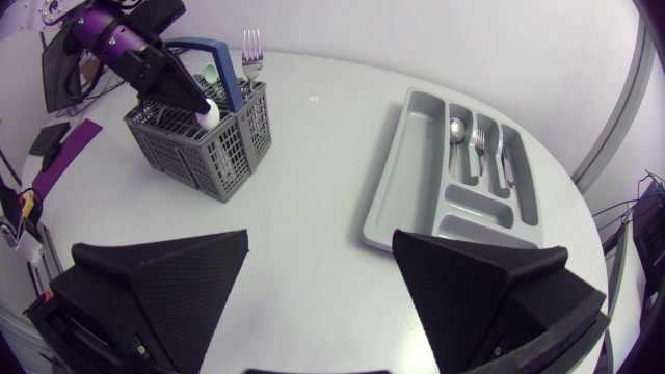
Need depth of the spot at pixel (167, 220) from the camera. Round it.
approx. 0.30 m

Give an estimate of the distance between the fork at (250, 47) and the spoon at (457, 130). Round it.
approx. 0.41 m

Work out how far the fork at (250, 47) is from the camera's viewpoint. Round it.
approx. 0.25 m

how far is the knife at (504, 161) from the spot at pixel (493, 130) in real life
Round it.
approx. 0.07 m

Which object lies further away from the lens, the knife at (504, 161) or the grey drawer organizer at (401, 197)?
the knife

What is the direct line distance between the spot at pixel (167, 220) and the grey drawer organizer at (401, 197)? Round it.
approx. 0.35 m

Depth to the spoon at (457, 130), please. Round it.
approx. 0.42 m

Of the spot at pixel (444, 258) and the spot at pixel (182, 233), which sits deeper in the scene?
the spot at pixel (182, 233)

